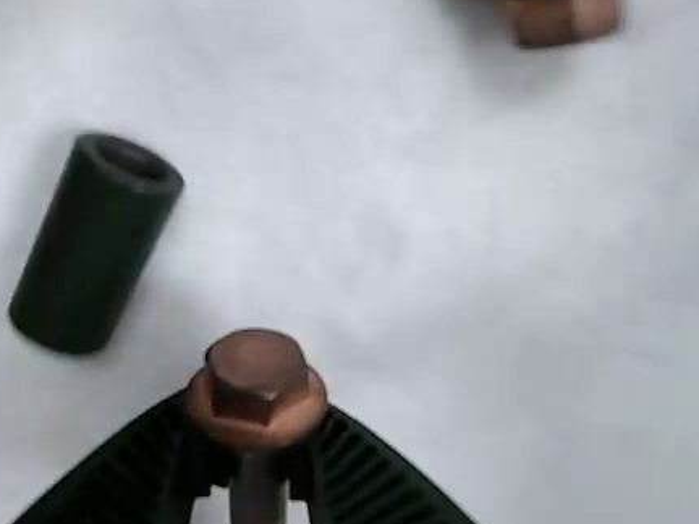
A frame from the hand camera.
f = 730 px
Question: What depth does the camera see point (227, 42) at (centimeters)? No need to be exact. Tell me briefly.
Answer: The camera is separated from point (227, 42) by 11 centimeters.

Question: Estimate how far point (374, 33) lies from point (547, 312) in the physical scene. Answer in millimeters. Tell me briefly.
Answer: In the real scene, point (547, 312) and point (374, 33) are separated by 59 millimeters, point to point.

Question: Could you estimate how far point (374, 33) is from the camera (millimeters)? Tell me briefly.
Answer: Point (374, 33) appears at a camera distance of 113 millimeters.

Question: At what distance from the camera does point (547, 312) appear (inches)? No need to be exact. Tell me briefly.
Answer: The estimated depth of point (547, 312) from the camera is 5 inches.

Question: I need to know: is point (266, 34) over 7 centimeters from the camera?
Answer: Yes.

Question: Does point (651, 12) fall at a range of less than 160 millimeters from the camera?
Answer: Yes.

